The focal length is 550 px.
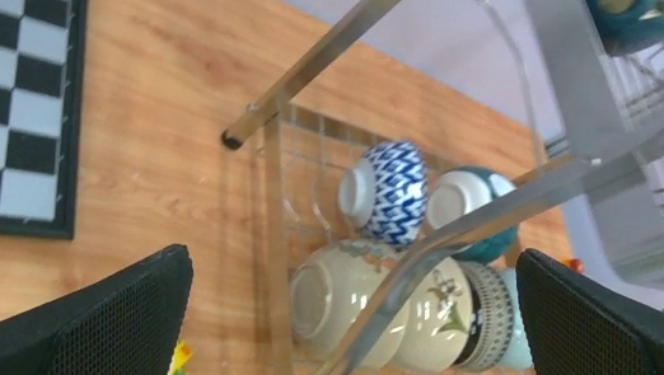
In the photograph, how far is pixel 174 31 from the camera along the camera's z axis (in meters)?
0.591

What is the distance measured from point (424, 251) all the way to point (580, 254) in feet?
2.477

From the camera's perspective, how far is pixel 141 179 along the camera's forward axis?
1.639ft

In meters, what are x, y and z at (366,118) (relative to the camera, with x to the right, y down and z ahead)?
(0.047, -0.091, 0.731)

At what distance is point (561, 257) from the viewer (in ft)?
2.957

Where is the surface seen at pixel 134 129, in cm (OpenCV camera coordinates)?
(-18.3, -5.4, 51.5)

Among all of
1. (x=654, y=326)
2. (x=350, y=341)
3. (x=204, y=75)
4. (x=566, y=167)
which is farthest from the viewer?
(x=204, y=75)

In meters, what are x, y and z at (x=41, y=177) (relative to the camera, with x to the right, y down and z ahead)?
(-0.221, -0.008, 0.425)

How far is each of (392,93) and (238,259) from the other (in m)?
0.378

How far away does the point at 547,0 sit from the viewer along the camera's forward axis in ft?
0.950

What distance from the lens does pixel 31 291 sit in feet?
1.336

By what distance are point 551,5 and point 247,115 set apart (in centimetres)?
32.4

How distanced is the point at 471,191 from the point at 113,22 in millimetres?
402

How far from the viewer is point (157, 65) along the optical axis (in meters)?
0.560

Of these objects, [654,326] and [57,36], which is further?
[57,36]

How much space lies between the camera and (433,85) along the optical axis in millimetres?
869

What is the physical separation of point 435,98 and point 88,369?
808 mm

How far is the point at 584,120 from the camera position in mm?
255

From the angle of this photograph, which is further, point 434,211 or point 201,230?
point 434,211

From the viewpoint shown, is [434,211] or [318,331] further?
[434,211]

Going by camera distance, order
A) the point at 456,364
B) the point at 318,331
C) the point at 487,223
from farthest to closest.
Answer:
the point at 456,364 → the point at 318,331 → the point at 487,223

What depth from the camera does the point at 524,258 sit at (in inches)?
5.69

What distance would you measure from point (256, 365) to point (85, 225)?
7.40 inches
